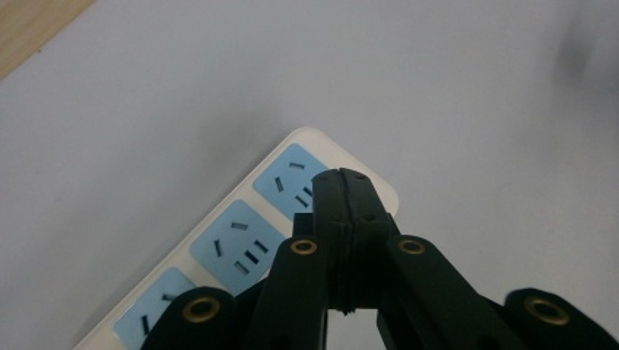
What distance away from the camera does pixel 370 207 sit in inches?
3.45

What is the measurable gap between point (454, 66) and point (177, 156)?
0.212m

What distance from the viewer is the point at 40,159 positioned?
0.602 feet

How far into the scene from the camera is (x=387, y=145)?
209 mm

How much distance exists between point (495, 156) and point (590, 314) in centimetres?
10.4

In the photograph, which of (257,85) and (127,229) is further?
(257,85)

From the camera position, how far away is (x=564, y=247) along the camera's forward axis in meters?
0.194

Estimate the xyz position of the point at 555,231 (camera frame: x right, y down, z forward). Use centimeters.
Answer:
(15.6, 3.6, 19.8)

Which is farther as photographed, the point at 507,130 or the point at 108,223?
the point at 507,130

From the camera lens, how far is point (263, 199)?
0.157m

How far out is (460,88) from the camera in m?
0.234

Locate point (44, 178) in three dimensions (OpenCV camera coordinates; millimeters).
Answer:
(-151, 2, 179)

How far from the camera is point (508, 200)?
0.203 m

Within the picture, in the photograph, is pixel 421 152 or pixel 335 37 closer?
pixel 421 152

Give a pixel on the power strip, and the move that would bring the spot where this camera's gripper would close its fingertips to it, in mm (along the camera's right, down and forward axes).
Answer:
(237, 244), offset (-44, 26, 35)

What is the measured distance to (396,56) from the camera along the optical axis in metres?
0.240

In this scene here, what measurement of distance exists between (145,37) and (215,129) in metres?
0.092

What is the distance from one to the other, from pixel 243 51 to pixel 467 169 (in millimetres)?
176
